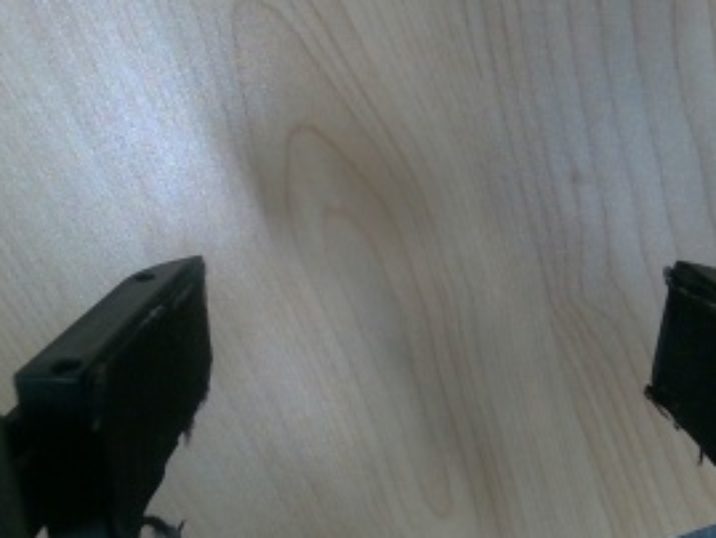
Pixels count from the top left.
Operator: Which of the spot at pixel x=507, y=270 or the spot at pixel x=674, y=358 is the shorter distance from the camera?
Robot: spot at pixel x=674, y=358
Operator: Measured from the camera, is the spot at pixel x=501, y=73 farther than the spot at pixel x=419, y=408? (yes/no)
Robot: no
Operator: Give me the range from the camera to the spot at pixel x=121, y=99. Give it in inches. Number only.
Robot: 5.1
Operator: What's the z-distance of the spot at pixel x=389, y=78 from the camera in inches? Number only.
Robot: 5.1
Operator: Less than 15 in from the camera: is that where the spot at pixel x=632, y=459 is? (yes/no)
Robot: yes
